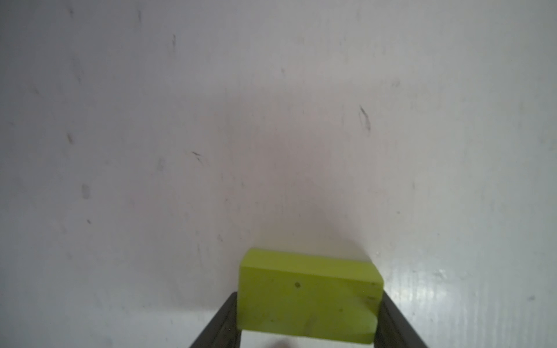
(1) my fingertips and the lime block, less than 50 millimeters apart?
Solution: Yes
